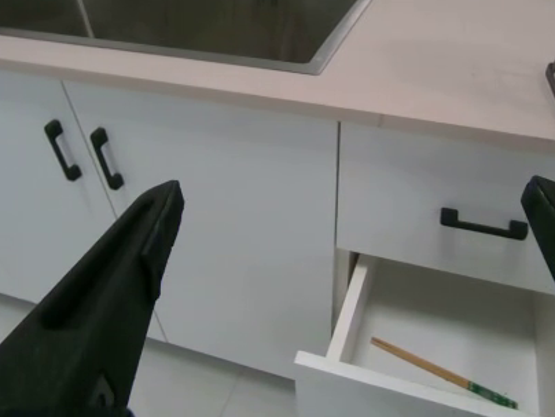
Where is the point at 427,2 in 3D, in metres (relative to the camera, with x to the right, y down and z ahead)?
(0.263, -0.359, 0.772)

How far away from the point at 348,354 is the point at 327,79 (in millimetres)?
375

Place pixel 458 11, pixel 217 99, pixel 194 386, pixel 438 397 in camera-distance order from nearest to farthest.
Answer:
pixel 438 397
pixel 217 99
pixel 458 11
pixel 194 386

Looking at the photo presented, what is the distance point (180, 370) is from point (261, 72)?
758mm

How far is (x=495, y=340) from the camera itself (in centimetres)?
69.9

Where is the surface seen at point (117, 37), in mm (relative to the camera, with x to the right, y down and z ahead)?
(-355, -382, 1066)

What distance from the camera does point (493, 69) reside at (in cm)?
55.1

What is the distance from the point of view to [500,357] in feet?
2.221

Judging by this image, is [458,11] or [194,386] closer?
[458,11]

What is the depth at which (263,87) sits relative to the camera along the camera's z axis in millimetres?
531

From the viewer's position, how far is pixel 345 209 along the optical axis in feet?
1.945

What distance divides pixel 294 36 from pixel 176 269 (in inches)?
19.82

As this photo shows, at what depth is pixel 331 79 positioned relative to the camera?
54.1cm

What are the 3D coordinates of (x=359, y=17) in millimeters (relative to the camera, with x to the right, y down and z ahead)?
(132, -304, 718)

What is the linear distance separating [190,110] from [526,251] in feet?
1.495

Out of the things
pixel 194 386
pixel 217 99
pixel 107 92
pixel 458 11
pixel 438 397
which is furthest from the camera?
pixel 194 386

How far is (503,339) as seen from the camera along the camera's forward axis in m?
0.700

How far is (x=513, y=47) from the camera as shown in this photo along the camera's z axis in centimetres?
60.1

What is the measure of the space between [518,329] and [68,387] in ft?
2.597

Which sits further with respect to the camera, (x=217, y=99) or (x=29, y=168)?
(x=29, y=168)

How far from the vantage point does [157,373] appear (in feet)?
3.464

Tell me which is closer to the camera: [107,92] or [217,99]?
[217,99]

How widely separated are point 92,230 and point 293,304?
0.378m
